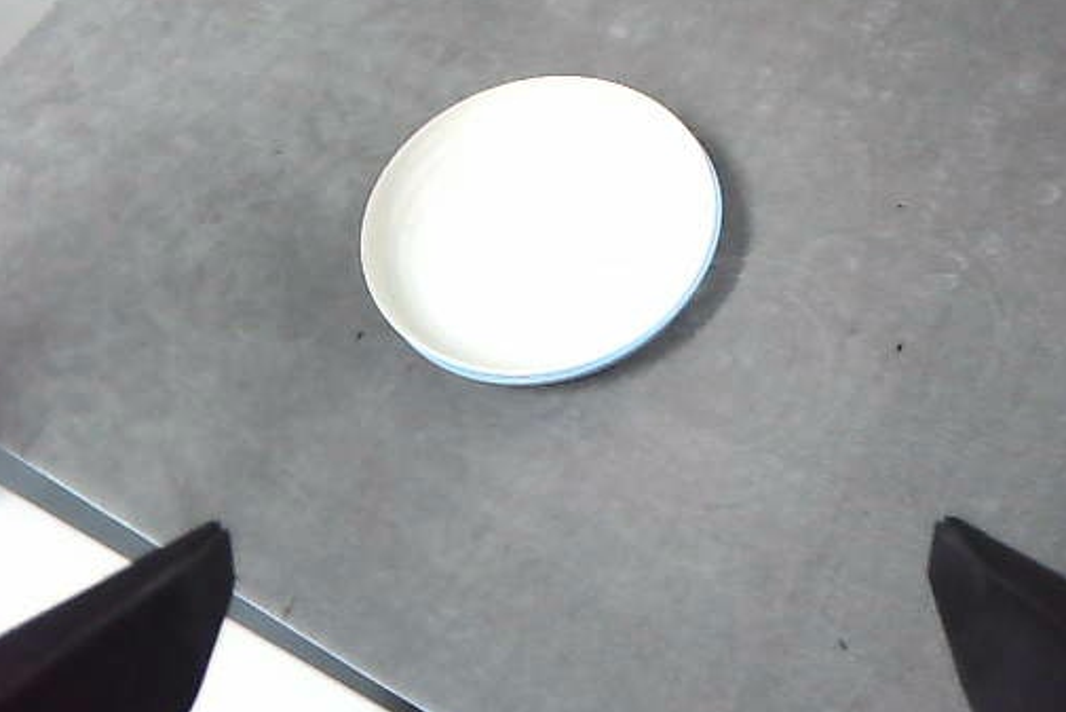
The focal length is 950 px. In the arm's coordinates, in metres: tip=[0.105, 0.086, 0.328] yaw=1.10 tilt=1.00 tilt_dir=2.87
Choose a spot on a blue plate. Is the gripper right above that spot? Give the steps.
Blue plate: at (701, 271)
Going straight down, the gripper lands: below the image
Offset right in the image ≈ -0.023 m
Offset up in the image ≈ 0.263 m
Image right, in the arm's axes = (cos(yaw), sin(yaw)) = (cos(1.10), sin(1.10)) = (0.454, 0.891)
Image up, in the arm's axes = (-sin(yaw), cos(yaw)) = (-0.891, 0.454)
Move = offset right × image right + offset up × image up = -0.023 × (0.454, 0.891) + 0.263 × (-0.891, 0.454) = (-0.245, 0.099) m
Goal = tip + move = (0.105, 0.086) + (-0.245, 0.099) = (-0.140, 0.185) m
Length of the move = √((-0.245)² + 0.099²) = 0.264 m
Lined up (within 0.02 m)? 0.264 ≥ 0.02, so no
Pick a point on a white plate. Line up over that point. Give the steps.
White plate: at (533, 222)
Going straight down, the gripper lands: below the image
Offset right in the image ≈ -0.119 m
Offset up in the image ≈ 0.318 m
Image right, in the arm's axes = (cos(yaw), sin(yaw)) = (cos(1.10), sin(1.10)) = (0.454, 0.891)
Image up, in the arm's axes = (-sin(yaw), cos(yaw)) = (-0.891, 0.454)
Move = offset right × image right + offset up × image up = -0.119 × (0.454, 0.891) + 0.318 × (-0.891, 0.454) = (-0.337, 0.038) m
Goal = tip + move = (0.105, 0.086) + (-0.337, 0.038) = (-0.232, 0.124) m
Length of the move = √((-0.337)² + 0.038²) = 0.339 m
Lined up before moving (within 0.02 m)? 0.339 ≥ 0.02, so no
